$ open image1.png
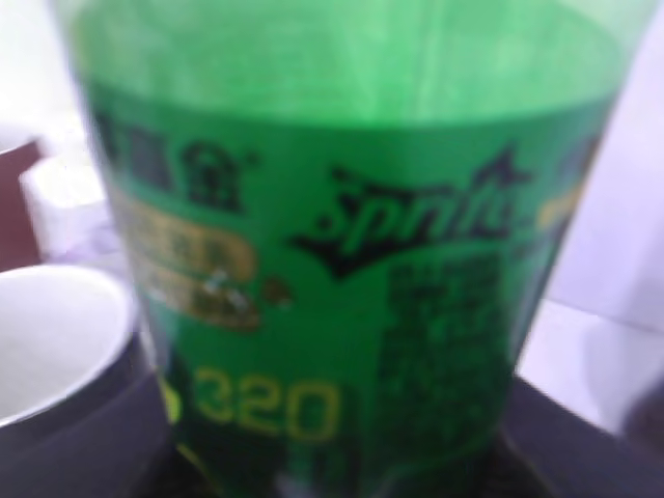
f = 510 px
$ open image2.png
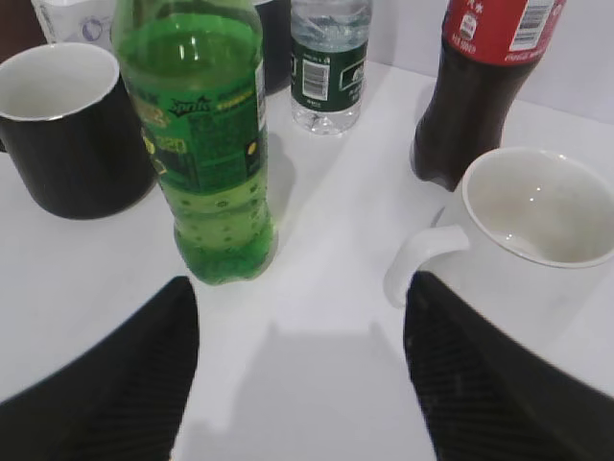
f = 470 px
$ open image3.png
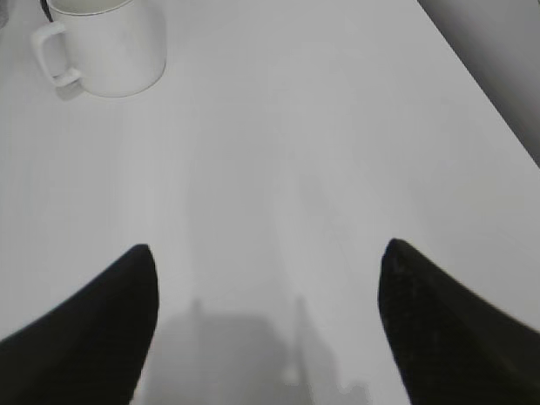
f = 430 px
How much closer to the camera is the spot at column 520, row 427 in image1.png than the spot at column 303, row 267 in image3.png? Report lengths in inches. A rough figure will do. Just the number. 9
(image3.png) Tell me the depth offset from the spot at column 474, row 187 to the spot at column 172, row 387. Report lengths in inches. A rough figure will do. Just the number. -3
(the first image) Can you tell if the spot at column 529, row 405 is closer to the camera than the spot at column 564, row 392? Yes
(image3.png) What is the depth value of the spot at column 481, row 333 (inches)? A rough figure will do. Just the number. 3
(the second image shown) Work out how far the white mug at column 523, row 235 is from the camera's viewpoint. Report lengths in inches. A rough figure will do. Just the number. 11
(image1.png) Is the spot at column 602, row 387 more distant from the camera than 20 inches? No
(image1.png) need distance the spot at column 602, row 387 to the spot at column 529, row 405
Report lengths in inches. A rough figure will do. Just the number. 10
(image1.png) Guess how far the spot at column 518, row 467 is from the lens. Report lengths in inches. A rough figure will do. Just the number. 2
